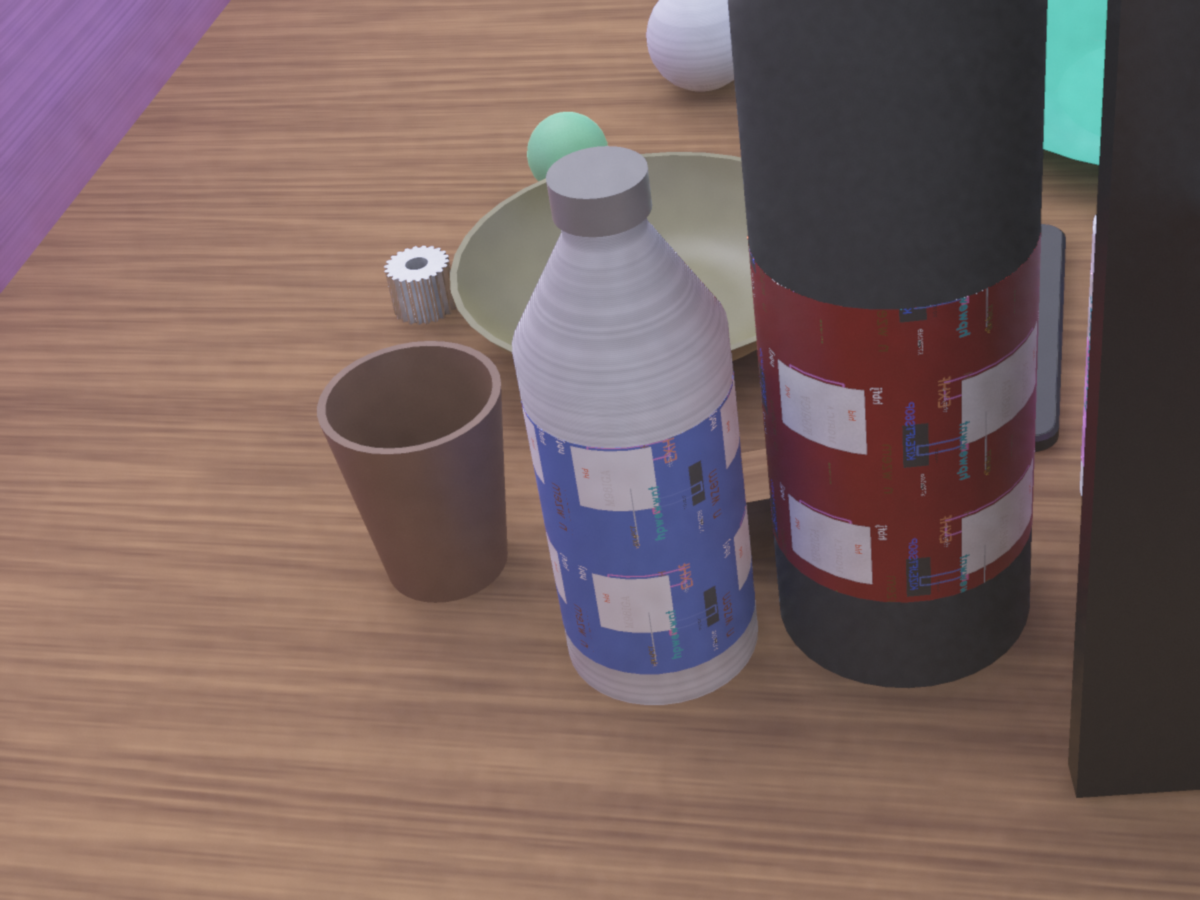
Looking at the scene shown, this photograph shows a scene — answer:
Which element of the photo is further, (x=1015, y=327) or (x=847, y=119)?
(x=1015, y=327)

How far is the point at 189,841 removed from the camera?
1.982ft

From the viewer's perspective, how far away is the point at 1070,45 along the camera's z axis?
94.2cm

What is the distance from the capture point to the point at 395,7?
1.100 metres

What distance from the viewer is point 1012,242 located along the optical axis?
1.714ft

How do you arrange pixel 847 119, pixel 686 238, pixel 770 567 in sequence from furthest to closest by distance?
pixel 686 238
pixel 770 567
pixel 847 119

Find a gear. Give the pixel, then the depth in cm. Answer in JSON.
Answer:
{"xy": [420, 285], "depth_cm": 81.4}

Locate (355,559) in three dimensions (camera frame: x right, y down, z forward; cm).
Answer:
(-9.4, 4.2, 70.6)

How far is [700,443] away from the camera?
565mm

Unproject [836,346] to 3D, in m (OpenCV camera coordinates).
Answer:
(0.069, -0.030, 0.537)

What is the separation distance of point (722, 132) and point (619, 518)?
15.94 inches

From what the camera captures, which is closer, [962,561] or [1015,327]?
[1015,327]

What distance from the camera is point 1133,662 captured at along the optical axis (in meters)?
0.532

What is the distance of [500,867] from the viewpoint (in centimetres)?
58.0

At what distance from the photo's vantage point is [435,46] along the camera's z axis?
1051 millimetres

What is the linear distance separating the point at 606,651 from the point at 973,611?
0.401 ft

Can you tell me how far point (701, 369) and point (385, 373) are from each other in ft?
0.545

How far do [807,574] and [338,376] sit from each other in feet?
0.610

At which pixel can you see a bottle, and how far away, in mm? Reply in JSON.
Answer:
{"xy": [635, 444], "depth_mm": 556}
